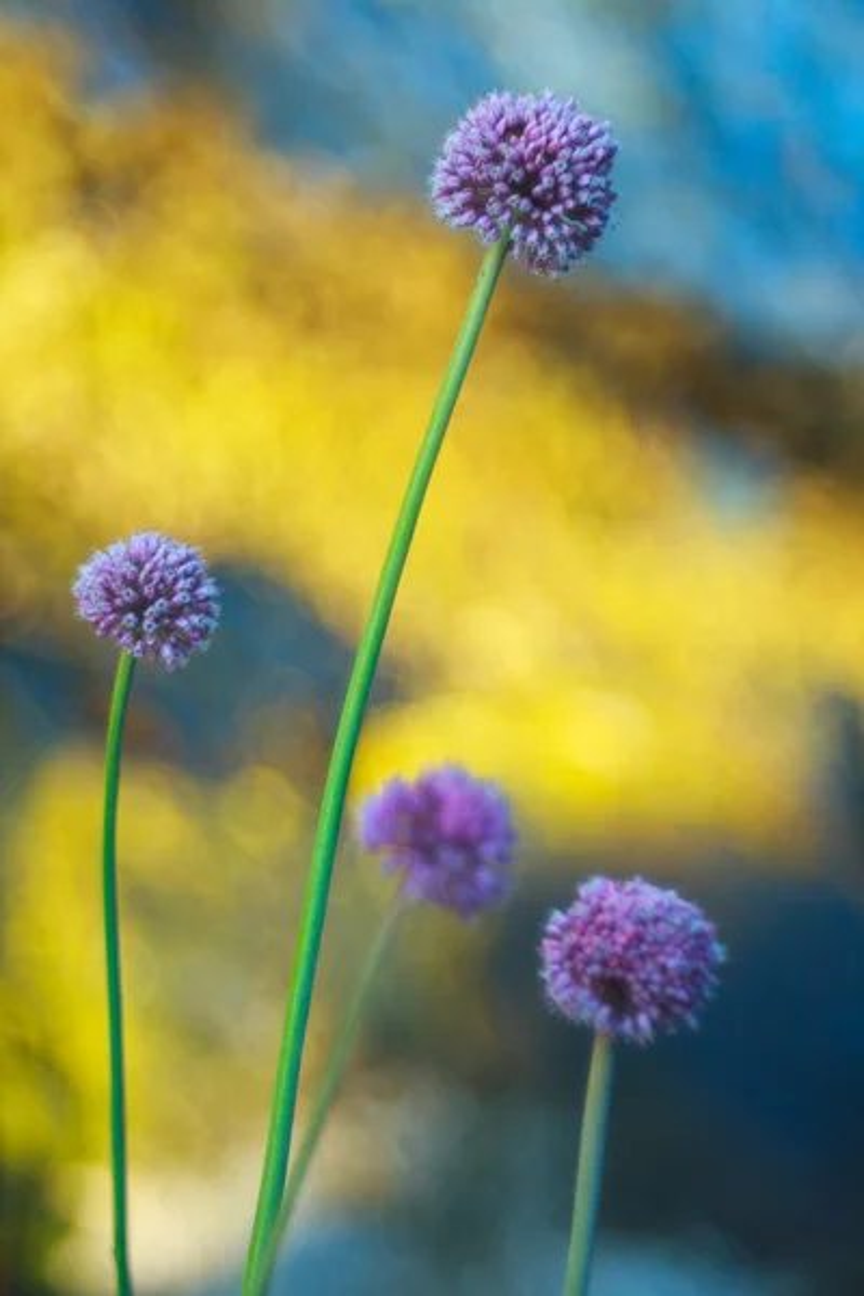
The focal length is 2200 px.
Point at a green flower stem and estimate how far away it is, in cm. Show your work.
Pixel: (329, 1089)
Edge pixels: (260, 1279), (398, 899)
Apparent span = sqrt((398 - 260)^2 + (1279 - 899)^2) = 404 px
Real span ≈ 10.2 cm
Distance = focal length * real span / apparent span = 2200 * 10.2 / 404 = 55.5 cm
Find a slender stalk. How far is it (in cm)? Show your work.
Pixel: (346, 765)
Edge pixels: (251, 1292), (502, 238)
Apparent span = sqrt((502 - 251)^2 + (1292 - 238)^2) = 1083 px
Real span ≈ 22.7 cm
Distance = focal length * real span / apparent span = 2200 * 22.7 / 1083 = 46.1 cm
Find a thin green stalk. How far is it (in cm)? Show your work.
Pixel: (115, 968)
Edge pixels: (119, 657), (119, 1292)
Apparent span = 1292 - 657 = 635 px
Real span ≈ 14.6 cm
Distance = focal length * real span / apparent span = 2200 * 14.6 / 635 = 50.6 cm
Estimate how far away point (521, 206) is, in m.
0.48
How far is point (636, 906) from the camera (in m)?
0.49
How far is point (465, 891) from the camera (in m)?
0.58
